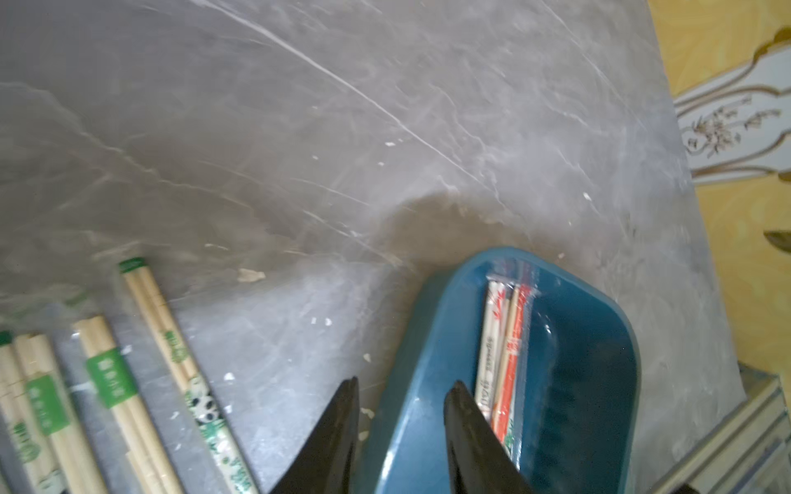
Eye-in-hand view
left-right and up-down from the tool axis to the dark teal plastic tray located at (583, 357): Right 14.9 cm; down 8.8 cm
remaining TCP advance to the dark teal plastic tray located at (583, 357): 9.4 cm
